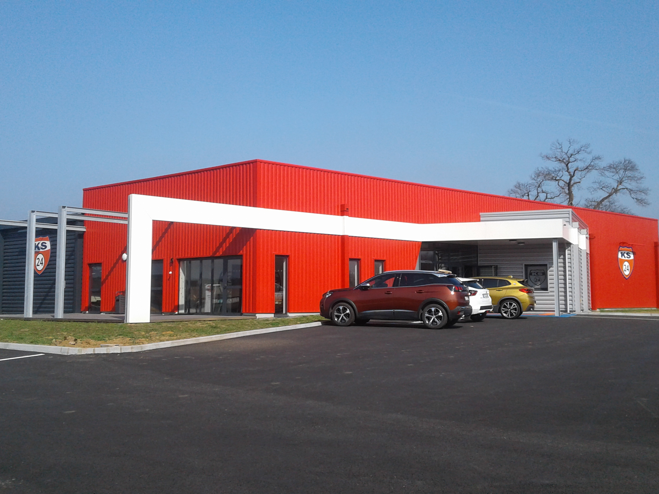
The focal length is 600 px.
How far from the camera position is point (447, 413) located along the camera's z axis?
6878mm

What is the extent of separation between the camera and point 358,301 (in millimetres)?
17078

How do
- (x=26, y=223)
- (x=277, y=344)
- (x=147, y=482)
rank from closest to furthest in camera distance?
(x=147, y=482) → (x=277, y=344) → (x=26, y=223)

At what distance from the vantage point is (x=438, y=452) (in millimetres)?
5335

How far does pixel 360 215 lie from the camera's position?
25.7 meters

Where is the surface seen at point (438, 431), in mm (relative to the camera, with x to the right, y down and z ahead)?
(1098, 1858, 6062)

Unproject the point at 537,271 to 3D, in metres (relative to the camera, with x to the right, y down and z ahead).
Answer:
(9.13, 1.10, 26.51)

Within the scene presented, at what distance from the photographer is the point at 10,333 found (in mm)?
15356

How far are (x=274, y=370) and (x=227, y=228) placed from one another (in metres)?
14.0

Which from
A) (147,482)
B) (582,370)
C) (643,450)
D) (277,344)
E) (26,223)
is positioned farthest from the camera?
(26,223)

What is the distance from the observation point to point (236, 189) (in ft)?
76.5

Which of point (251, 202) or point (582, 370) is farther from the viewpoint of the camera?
point (251, 202)

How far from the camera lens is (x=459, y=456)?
5241mm

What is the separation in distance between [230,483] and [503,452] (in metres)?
2.42

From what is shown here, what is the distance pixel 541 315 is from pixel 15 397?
19864mm

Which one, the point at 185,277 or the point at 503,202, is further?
the point at 503,202

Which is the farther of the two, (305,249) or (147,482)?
(305,249)

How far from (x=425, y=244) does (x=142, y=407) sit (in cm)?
2177

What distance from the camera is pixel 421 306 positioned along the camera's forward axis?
53.8 feet

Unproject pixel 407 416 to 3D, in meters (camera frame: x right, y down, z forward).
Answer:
(0.87, 1.89, 6.75)

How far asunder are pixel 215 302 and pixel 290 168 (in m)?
6.02

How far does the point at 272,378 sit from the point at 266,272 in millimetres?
13456

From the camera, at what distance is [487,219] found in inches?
1181
